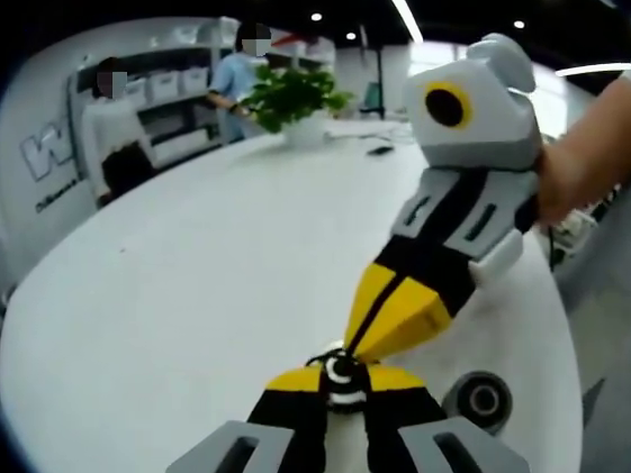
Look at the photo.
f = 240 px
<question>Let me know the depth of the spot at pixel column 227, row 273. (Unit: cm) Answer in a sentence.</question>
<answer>Along the camera's viewing axis, the spot at pixel column 227, row 273 is 23.0 centimeters out.</answer>
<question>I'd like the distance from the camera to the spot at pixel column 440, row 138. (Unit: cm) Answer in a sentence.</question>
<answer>Along the camera's viewing axis, the spot at pixel column 440, row 138 is 11.8 centimeters out.</answer>
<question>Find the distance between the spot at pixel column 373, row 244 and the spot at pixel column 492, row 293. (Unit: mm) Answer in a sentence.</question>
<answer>Going straight from the spot at pixel column 373, row 244 to the spot at pixel column 492, row 293 covers 130 millimeters.</answer>
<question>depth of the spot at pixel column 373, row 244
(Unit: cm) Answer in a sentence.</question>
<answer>The depth of the spot at pixel column 373, row 244 is 24.5 centimeters.</answer>
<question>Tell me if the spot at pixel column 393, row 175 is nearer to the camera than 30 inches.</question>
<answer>yes</answer>
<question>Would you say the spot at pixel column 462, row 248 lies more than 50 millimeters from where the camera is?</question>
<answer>yes</answer>
